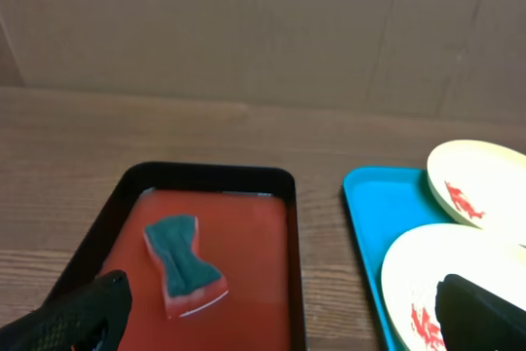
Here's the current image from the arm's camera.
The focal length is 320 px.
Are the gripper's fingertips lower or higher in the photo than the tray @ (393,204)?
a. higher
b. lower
b
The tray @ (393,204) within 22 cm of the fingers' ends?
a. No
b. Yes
a
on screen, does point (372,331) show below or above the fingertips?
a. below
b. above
a
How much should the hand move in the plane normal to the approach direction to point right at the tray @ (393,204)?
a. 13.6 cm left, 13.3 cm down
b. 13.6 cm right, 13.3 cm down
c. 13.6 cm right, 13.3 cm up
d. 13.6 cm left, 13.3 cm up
b
